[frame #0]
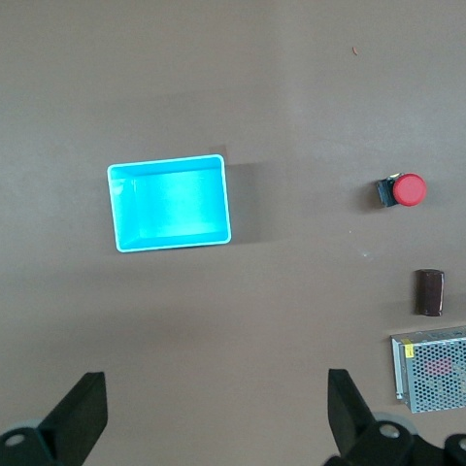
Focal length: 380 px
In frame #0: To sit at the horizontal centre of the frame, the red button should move left.
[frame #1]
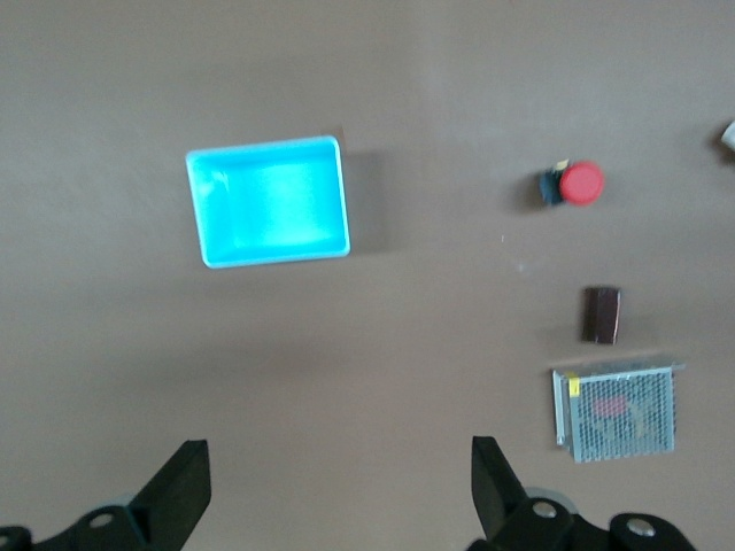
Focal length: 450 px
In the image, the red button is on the right.
